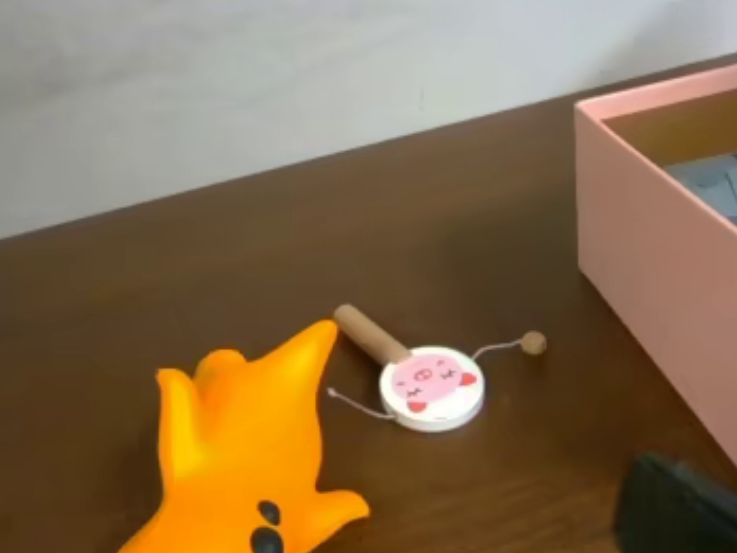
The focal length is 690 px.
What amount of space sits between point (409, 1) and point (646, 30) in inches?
8.53

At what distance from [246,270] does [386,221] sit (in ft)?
0.348

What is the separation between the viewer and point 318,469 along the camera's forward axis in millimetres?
316

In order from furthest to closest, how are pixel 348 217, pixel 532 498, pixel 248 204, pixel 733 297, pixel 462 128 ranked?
pixel 462 128, pixel 248 204, pixel 348 217, pixel 532 498, pixel 733 297

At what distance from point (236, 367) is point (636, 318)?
19.3 cm

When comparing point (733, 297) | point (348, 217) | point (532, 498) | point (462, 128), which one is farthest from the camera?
point (462, 128)

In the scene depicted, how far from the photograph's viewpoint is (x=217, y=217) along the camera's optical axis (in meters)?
0.558

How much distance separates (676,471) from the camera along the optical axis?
8.9 centimetres

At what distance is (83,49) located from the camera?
0.539 metres

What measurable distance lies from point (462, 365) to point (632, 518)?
24.8 cm

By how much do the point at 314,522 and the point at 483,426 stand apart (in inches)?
3.74

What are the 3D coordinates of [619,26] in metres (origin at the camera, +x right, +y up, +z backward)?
(0.217, 0.219, -0.615)

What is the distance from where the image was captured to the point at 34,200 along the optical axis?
1.950 feet

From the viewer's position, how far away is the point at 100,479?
0.335 m

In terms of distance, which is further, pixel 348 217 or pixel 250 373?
pixel 348 217

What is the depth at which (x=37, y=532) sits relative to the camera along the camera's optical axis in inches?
12.34

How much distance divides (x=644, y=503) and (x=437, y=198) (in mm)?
430

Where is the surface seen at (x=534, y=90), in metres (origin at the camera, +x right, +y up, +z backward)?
(0.148, 0.168, -0.631)

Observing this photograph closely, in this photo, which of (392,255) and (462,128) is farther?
(462,128)

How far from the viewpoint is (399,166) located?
56.8 centimetres

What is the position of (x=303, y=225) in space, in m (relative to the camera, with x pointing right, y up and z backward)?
(-0.050, 0.038, -0.515)

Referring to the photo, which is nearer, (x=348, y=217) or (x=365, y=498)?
(x=365, y=498)

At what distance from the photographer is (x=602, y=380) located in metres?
0.334
